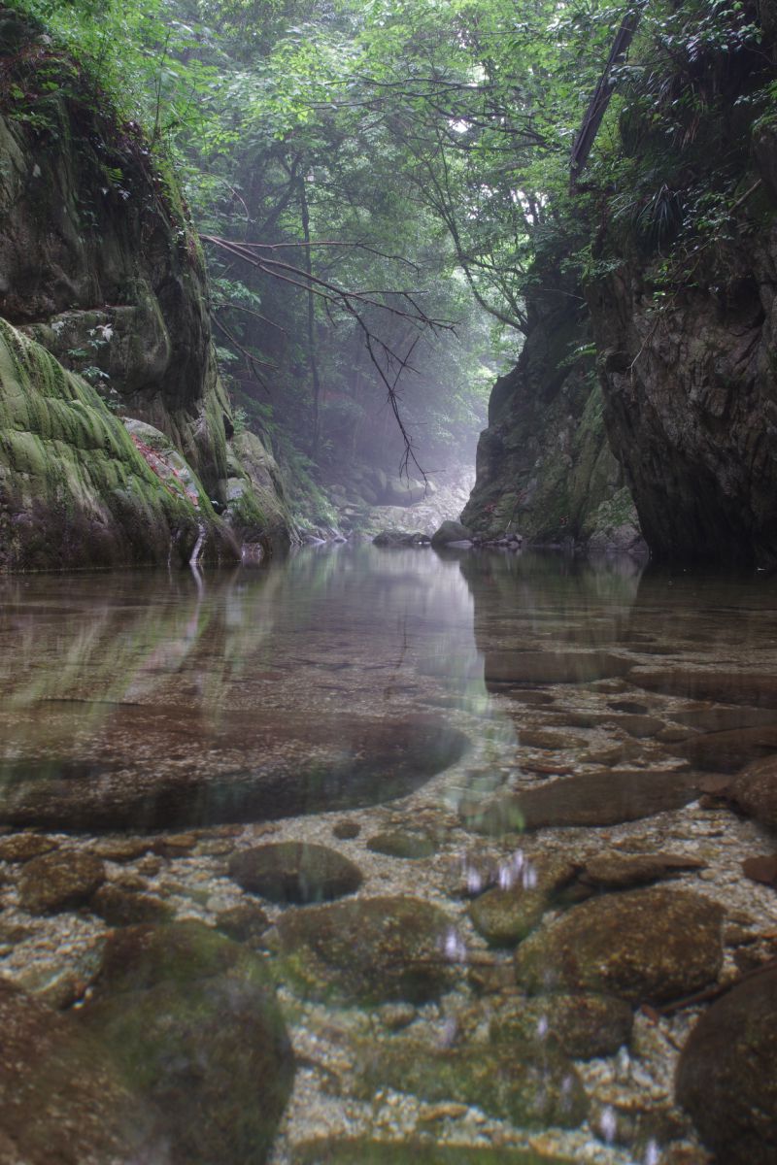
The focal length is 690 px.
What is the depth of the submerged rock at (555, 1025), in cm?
72.2
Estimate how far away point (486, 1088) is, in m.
0.655
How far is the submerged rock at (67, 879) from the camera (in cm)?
95.7
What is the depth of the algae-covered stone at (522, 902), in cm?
95.1
